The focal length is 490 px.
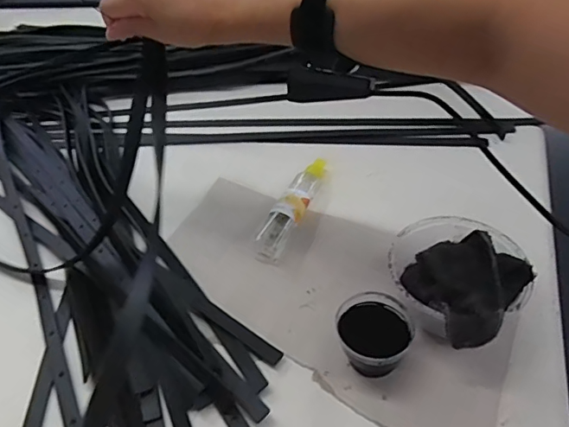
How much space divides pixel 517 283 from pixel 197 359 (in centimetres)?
27.7

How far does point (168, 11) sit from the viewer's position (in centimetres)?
40.3

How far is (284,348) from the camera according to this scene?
17.98 inches

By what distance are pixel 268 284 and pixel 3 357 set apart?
10.46 inches

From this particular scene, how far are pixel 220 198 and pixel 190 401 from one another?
0.850ft

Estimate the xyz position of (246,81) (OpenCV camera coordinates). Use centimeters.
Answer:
(-6.6, -22.5, 82.3)

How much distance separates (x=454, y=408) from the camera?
40.8 cm

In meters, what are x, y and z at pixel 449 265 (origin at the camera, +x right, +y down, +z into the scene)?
(0.144, 0.045, 0.437)

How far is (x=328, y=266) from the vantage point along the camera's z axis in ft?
1.697

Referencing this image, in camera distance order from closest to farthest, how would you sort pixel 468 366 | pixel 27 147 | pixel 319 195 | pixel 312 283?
1. pixel 468 366
2. pixel 312 283
3. pixel 319 195
4. pixel 27 147

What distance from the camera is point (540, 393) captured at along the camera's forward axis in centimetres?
40.5

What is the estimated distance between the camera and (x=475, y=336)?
1.274 ft

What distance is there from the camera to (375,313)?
428 millimetres

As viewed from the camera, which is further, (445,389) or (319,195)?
(319,195)

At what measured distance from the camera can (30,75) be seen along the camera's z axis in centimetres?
84.9

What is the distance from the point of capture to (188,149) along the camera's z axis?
27.79 inches

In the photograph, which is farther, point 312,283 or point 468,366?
point 312,283

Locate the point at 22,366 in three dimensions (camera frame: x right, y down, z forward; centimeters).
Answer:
(-24.5, 14.3, 45.3)

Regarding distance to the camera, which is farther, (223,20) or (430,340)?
(430,340)

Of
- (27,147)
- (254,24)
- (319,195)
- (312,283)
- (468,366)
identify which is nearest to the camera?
(254,24)

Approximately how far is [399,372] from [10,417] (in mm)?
338

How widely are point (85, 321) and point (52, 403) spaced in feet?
0.256

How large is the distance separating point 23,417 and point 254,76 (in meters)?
0.595
